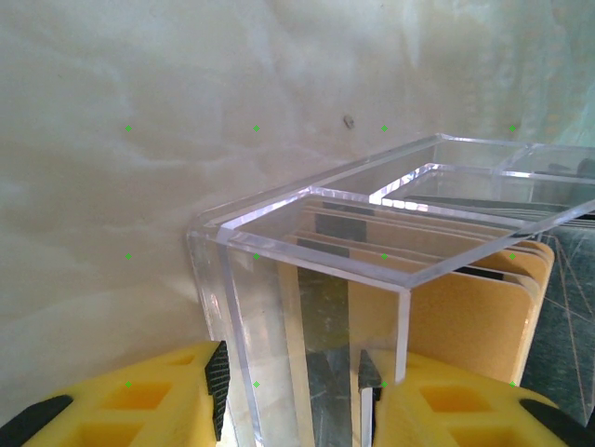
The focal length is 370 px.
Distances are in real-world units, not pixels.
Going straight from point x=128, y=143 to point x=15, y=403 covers 6 cm.
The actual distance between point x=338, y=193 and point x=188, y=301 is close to 5 cm.
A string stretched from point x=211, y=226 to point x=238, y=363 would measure 4 cm.
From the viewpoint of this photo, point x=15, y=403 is 7 cm away.
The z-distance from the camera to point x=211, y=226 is 8 cm.
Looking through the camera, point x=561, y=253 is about 8 cm away.
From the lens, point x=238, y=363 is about 10 cm away.
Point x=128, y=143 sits 7 cm from the camera.
